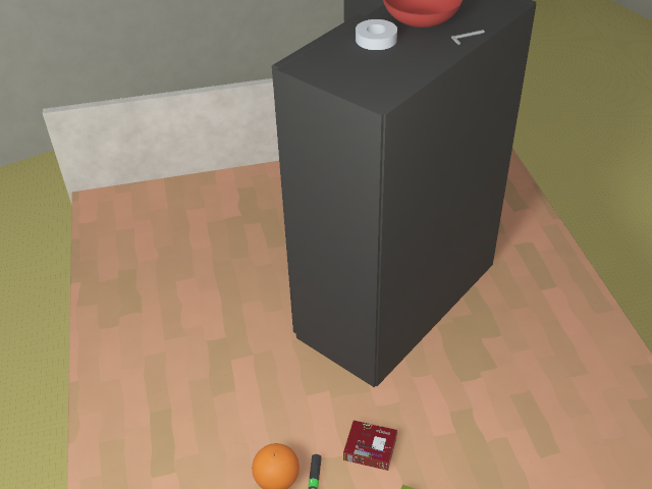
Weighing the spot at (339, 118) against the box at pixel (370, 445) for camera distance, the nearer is the spot at (339, 118).
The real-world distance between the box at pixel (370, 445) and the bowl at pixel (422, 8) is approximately 79 centimeters.
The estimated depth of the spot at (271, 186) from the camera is 205 centimeters.
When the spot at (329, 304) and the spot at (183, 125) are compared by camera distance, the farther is the spot at (183, 125).
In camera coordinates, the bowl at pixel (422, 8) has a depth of 136 centimeters.
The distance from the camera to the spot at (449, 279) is 163 centimeters.
